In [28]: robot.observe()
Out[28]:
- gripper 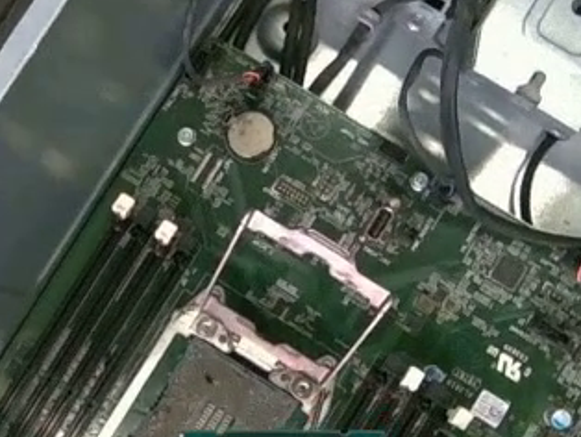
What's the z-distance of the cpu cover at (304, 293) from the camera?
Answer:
12.2 inches.
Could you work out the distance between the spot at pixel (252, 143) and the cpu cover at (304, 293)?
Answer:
2.6 inches.
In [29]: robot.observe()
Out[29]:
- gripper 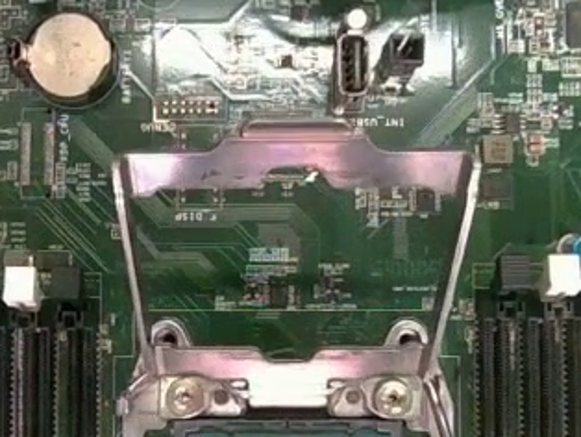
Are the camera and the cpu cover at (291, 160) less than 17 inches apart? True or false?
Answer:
True.
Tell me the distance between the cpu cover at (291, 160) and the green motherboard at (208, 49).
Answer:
1.3 inches.
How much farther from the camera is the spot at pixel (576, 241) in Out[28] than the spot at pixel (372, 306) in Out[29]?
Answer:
5.4 inches.
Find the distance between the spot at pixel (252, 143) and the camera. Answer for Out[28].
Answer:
12.2 inches.
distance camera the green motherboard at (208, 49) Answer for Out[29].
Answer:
7.0 inches.
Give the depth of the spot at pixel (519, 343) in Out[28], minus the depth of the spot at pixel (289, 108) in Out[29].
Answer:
5.3 inches.
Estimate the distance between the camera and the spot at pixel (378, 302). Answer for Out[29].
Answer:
6.7 inches.
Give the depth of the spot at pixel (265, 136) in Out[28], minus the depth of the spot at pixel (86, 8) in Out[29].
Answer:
5.3 inches.
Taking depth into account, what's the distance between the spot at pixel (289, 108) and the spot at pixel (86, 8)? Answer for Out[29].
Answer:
2.2 inches.
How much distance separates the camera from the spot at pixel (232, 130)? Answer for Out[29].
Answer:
6.8 inches.
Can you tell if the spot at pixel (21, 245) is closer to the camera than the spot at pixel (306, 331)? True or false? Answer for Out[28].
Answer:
True.
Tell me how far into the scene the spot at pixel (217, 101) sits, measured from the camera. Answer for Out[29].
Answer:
6.9 inches.
